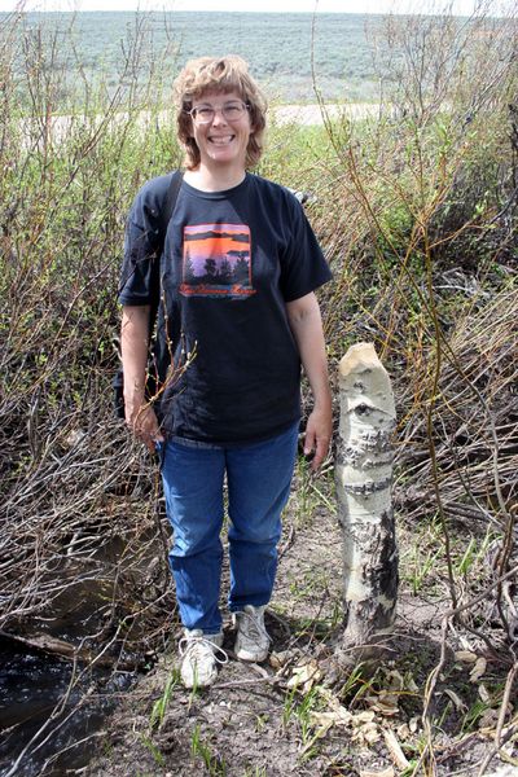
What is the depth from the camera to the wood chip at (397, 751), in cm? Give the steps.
Opposite edges: (384, 728), (405, 769)
Physical span across the line of sight ≈ 13.5 cm
Span in the image = sqrt((405 - 384)^2 + (769 - 728)^2) = 46 px
Focal length ≈ 810 px
Distance from the camera = focal length * physical span / span in the image = 810 * 13.5 / 46 = 237.7 cm
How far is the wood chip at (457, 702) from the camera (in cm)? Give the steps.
Opposite edges: (446, 688), (464, 712)
Physical span across the line of sight ≈ 9.3 cm
Span in the image = sqrt((464 - 446)^2 + (712 - 688)^2) = 30 px
Distance from the camera = focal length * physical span / span in the image = 810 * 9.3 / 30 = 251.1 cm
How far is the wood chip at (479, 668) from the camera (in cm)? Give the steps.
Opposite edges: (484, 657), (472, 682)
Physical span across the line of sight ≈ 9.3 cm
Span in the image = sqrt((484 - 472)^2 + (682 - 657)^2) = 28 px
Distance from the camera = focal length * physical span / span in the image = 810 * 9.3 / 28 = 269.0 cm
